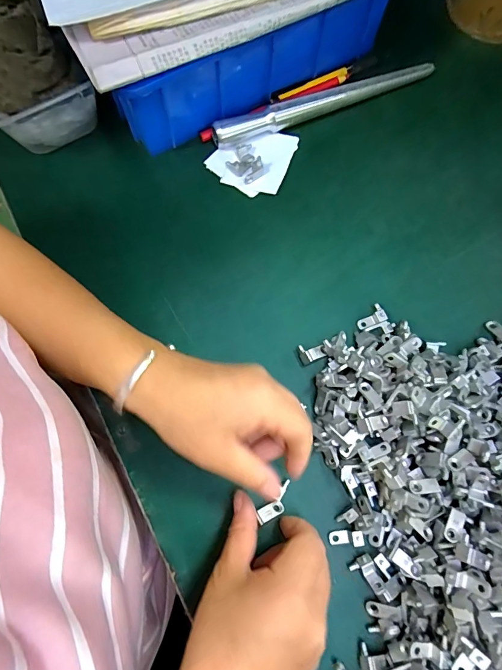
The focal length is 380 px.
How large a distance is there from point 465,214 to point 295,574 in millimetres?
344

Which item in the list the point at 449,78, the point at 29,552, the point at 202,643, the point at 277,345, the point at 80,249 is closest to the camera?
the point at 29,552

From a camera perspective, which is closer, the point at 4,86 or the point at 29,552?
the point at 29,552

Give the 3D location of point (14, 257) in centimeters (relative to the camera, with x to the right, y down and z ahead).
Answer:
(-15.9, -5.2, 25.5)

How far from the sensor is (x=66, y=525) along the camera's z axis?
0.642ft

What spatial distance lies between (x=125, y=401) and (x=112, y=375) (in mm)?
18

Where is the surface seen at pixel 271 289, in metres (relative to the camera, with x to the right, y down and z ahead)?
(0.018, -0.041, 0.340)

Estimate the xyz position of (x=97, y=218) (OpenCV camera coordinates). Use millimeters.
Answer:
(-153, -115, 378)

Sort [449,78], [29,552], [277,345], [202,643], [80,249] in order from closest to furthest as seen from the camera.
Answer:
[29,552] < [202,643] < [277,345] < [80,249] < [449,78]

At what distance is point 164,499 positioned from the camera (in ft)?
0.950

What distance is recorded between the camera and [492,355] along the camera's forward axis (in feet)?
1.049

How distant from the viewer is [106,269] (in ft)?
1.191

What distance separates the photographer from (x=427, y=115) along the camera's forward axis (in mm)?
404

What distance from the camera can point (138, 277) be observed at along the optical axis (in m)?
0.353

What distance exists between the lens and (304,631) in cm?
21.0

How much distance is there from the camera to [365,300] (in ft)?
1.111

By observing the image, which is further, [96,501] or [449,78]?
[449,78]

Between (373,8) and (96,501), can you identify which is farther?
(373,8)

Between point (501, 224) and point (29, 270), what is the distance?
1.336 feet

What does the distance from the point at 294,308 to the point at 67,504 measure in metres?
0.221

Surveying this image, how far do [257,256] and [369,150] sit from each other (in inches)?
6.48

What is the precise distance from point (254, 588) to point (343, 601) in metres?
0.092

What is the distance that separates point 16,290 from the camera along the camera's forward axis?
247 mm
